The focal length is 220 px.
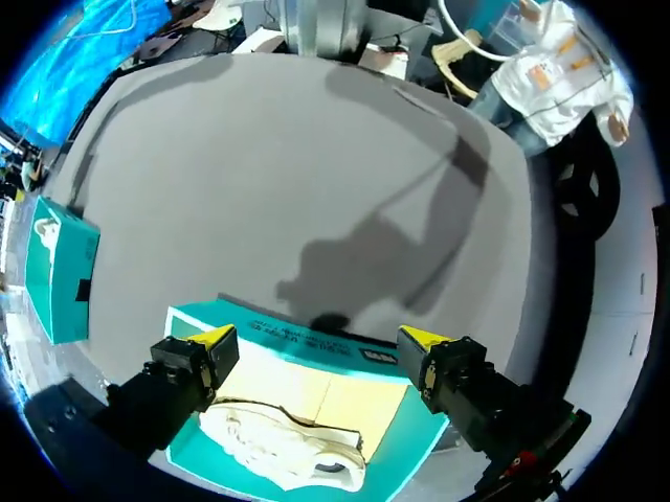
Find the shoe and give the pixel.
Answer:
(283, 453)

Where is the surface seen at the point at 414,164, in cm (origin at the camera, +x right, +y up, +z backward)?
(16.8, 16.6, -38.7)

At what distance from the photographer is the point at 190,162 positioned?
362mm

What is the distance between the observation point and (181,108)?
381 millimetres

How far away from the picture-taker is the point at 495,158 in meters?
0.41

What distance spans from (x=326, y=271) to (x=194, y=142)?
38.5 centimetres

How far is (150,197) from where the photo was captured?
1.140ft

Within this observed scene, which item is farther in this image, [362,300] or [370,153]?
[370,153]

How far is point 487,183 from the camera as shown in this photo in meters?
0.40

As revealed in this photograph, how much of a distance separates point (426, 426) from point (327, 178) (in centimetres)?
43.9

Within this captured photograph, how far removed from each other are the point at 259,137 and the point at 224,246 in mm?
218

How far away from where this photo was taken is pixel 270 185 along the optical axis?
364 mm

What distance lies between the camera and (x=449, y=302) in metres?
0.36

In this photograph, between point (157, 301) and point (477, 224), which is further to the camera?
point (477, 224)

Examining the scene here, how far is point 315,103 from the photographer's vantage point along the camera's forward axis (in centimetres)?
39.5

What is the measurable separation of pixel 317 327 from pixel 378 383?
14.9 centimetres

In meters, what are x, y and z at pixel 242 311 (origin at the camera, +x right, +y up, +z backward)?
(-0.128, -0.093, -0.307)

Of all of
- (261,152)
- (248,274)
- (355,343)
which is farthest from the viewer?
(261,152)
